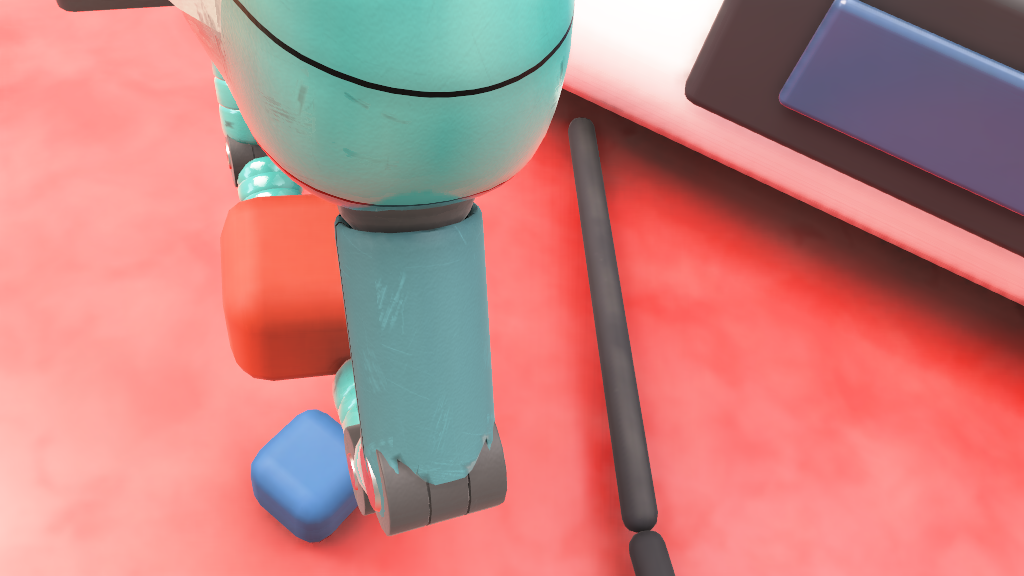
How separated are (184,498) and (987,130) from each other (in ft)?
1.024

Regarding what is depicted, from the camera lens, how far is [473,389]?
0.130m

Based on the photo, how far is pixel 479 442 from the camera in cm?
13.3

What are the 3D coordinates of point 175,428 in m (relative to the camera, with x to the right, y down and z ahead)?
(-0.124, 0.052, 0.309)

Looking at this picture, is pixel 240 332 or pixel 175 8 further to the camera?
pixel 175 8

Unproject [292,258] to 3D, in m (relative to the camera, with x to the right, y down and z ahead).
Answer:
(-0.046, -0.006, 0.174)

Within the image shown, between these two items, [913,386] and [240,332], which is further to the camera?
[913,386]

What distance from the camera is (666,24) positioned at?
33.7cm

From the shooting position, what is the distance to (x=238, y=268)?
6.80 inches

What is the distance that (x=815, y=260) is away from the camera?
41.8 cm

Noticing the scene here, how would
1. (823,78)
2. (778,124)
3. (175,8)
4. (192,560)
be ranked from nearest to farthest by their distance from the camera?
1. (192,560)
2. (823,78)
3. (778,124)
4. (175,8)

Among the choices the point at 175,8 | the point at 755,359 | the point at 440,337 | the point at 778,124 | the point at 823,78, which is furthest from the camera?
the point at 175,8

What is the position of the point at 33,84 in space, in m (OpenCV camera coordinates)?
(-0.222, -0.094, 0.388)

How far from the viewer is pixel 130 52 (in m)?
0.411

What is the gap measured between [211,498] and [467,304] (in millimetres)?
212

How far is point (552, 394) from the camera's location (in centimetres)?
34.7

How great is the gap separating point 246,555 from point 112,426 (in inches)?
2.77

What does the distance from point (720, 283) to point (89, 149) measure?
0.966 ft

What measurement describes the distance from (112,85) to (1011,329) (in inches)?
17.84

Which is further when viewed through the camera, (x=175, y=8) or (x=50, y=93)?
(x=175, y=8)

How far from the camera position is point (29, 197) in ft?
1.159

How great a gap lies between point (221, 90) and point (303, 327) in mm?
66

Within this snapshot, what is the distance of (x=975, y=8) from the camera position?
10.74 inches
